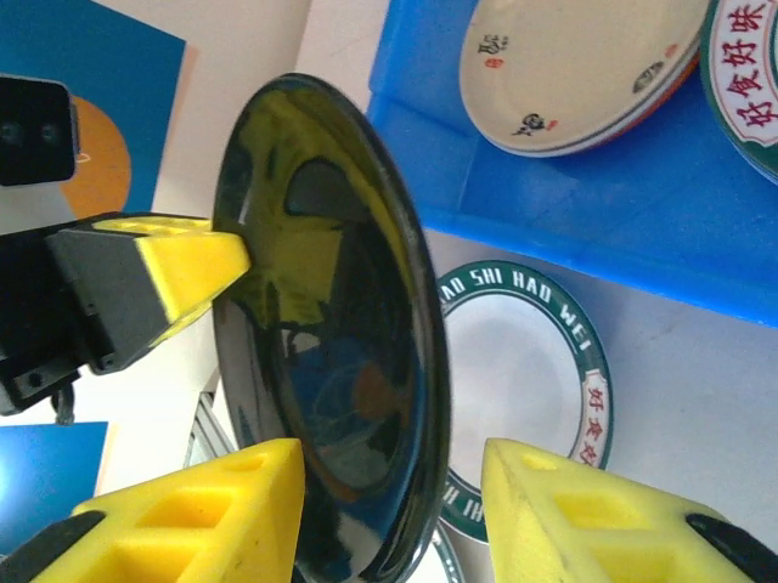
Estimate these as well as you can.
<question>To get the cream plate at 571,60 out of the picture by the longest sideways route, do I slide it right or left?</question>
<answer>left</answer>
<question>Would it be wrong to say the part of the blue plastic bin at 584,207 is in the left half of the picture?</question>
<answer>yes</answer>
<question>Which thirds line could the green-rimmed white plate at 523,366 reach without crossing the centre of the frame: left or right?</question>
<answer>right</answer>
